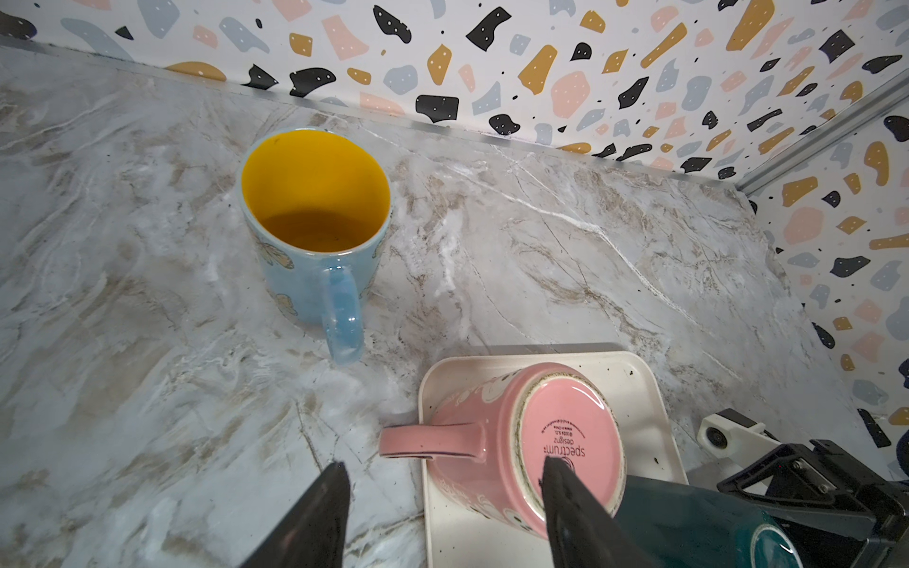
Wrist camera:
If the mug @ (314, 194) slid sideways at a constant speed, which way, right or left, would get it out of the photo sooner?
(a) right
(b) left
b
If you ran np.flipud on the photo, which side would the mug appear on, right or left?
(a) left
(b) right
a
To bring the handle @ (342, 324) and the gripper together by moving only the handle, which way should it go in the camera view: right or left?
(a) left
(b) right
b
